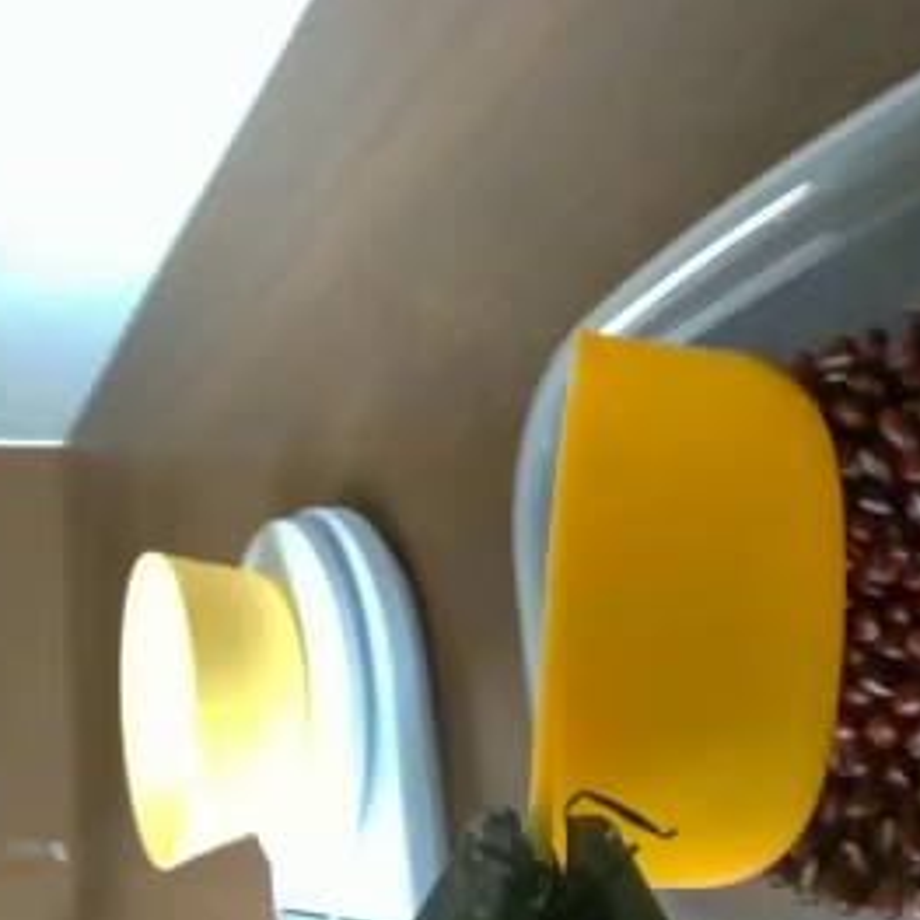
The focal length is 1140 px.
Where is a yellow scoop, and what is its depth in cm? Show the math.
Location: (694, 589)
Opposite edges: (674, 887), (712, 350)
Size in the image = sqrt((712 - 674)^2 + (887 - 350)^2) = 538 px
Real size ≈ 5.7 cm
Distance from the camera = focal length * real size / size in the image = 1140 * 5.7 / 538 = 12.1 cm
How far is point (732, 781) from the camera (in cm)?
10.9
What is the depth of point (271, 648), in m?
0.416
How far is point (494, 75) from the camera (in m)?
0.393
